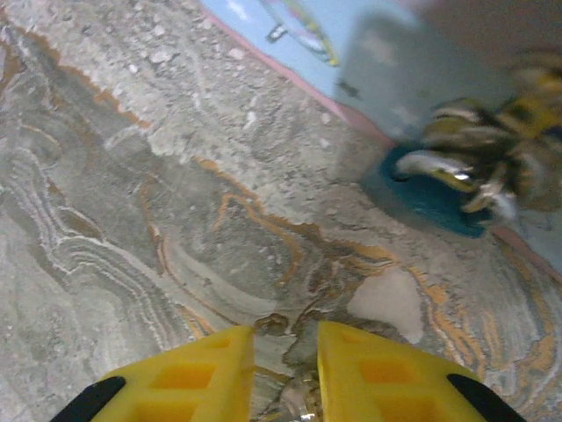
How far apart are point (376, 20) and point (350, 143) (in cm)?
3.4

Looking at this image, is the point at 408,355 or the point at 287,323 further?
the point at 287,323

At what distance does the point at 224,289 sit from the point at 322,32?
7.7 cm

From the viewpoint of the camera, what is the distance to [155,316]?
0.101m

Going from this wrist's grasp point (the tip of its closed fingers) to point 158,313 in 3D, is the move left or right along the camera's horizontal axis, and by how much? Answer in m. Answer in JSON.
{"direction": "left", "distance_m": 0.038}

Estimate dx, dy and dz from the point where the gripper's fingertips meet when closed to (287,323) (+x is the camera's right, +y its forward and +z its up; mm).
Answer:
(0, 4, 3)

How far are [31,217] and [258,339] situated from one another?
7.9 cm

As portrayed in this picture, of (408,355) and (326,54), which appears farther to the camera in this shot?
(326,54)

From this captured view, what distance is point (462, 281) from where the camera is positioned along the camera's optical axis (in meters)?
0.092

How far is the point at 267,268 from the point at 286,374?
31mm

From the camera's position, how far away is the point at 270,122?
0.097 metres

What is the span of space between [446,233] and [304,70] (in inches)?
2.32

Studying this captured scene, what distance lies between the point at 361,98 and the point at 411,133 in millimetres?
17

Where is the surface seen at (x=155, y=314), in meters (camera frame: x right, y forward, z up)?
(-0.038, 0.101, -0.031)

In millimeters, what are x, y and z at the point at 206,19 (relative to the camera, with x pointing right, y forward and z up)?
(-22, 98, 55)

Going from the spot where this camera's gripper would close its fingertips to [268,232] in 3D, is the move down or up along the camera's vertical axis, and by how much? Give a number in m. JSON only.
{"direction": "up", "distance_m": 0.029}

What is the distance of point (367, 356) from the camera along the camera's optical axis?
7.1 cm

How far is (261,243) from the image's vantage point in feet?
0.320

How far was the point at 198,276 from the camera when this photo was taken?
10.0 cm

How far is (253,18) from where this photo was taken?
96mm

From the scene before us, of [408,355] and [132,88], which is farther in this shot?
[132,88]

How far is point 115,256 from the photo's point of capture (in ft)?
0.335

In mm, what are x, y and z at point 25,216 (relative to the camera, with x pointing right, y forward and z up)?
(-79, 105, -2)

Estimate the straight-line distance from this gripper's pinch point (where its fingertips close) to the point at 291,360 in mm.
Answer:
8

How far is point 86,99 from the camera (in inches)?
4.03
